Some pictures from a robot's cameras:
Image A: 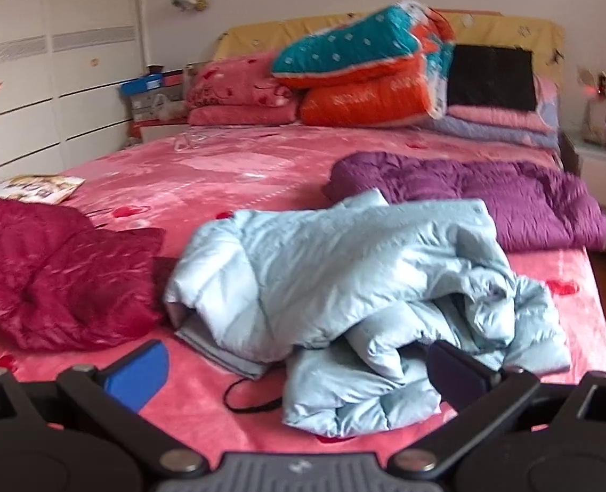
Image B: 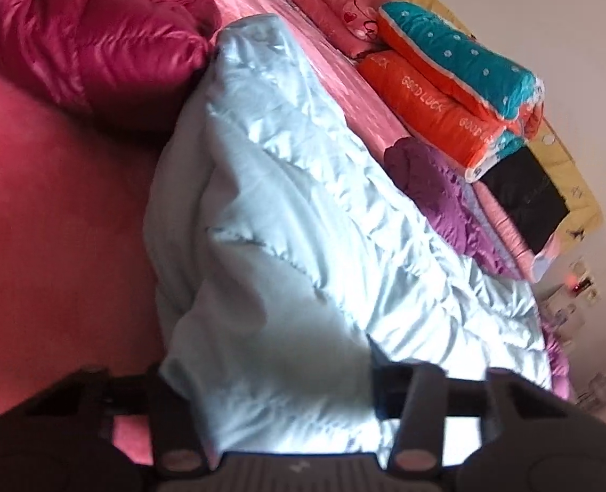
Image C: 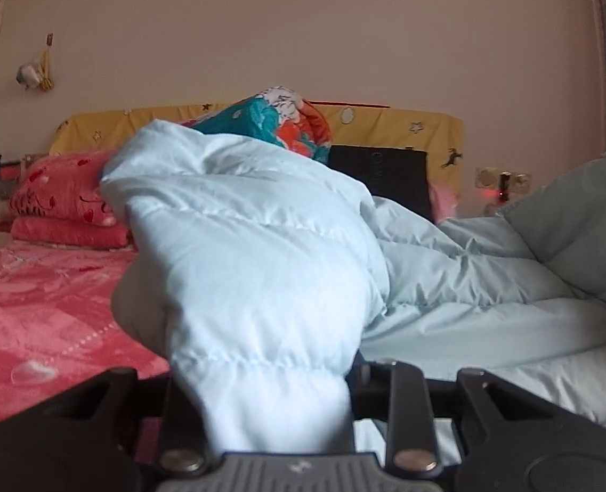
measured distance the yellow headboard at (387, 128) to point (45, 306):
1.27 meters.
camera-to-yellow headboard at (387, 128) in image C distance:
1.45 meters.
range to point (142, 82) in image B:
0.14 meters.
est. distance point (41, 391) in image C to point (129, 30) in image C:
1.75 meters.
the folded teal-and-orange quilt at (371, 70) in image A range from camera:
1.36 meters.
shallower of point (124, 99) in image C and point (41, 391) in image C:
Point (41, 391) in image C.
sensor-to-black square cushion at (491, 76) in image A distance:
1.35 meters.
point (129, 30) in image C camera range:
1.58 meters.
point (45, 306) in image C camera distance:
0.72 meters.
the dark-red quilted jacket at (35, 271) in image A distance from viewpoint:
0.45 meters.
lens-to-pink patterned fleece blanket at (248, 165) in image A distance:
1.12 meters.
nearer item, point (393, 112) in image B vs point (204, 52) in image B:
Point (204, 52) in image B.
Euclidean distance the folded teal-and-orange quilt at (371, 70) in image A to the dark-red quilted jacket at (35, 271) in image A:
1.30 meters.
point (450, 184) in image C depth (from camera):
1.40 meters.
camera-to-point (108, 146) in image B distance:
0.17 meters.
